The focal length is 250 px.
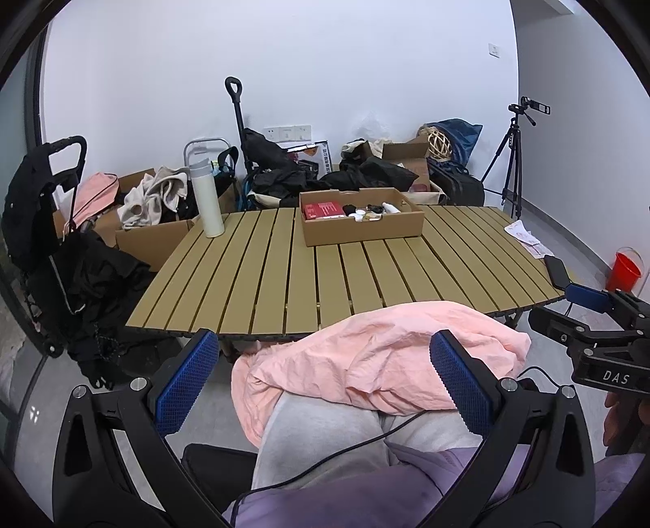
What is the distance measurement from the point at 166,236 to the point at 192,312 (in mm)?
498

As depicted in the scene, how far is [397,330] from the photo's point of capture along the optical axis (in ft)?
0.803

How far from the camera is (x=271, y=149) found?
0.999m

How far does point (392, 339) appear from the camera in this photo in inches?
9.55

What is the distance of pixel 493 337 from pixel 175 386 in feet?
1.075

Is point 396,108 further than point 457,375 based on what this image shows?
Yes

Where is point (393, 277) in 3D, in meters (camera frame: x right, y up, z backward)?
(0.143, -0.037, -0.488)

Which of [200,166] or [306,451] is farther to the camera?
[200,166]

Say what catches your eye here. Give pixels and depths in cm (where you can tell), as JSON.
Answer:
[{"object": "slatted bench", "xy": [365, 267], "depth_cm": 51.8}, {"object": "red bucket", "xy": [626, 267]}]

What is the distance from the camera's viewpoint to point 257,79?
3.223 feet

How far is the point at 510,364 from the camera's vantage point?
0.223 meters

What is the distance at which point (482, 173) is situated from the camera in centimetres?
125.4

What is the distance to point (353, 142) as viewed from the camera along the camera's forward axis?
107.3 centimetres

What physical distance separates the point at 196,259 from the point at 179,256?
70mm

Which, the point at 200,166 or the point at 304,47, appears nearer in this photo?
the point at 200,166

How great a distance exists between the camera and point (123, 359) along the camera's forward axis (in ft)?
1.814

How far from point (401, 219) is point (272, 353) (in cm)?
42.4

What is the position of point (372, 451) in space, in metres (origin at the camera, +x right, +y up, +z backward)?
(0.056, -0.214, -0.215)
